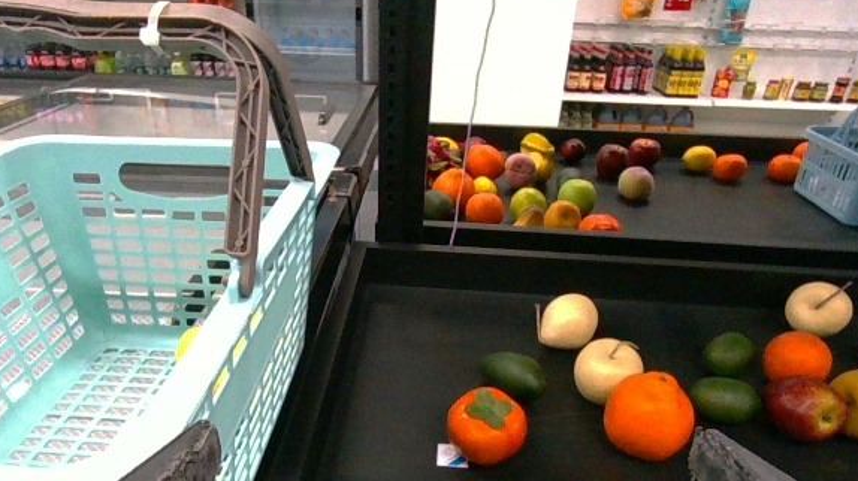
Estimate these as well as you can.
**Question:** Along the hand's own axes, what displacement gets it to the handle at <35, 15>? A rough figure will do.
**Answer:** The TCP reaches the handle at <35, 15> after a tool-frame translation of 183 mm to the left, 54 mm up and 240 mm forward.

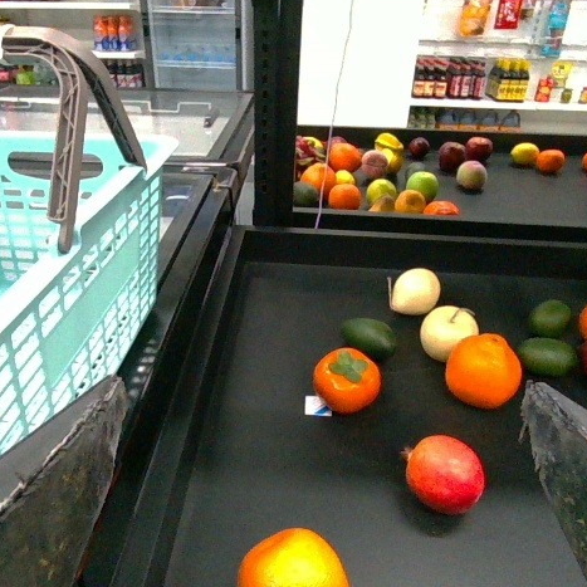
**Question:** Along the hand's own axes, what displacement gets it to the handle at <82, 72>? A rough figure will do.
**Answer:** The TCP reaches the handle at <82, 72> after a tool-frame translation of 128 mm to the left, 33 mm up and 253 mm forward.

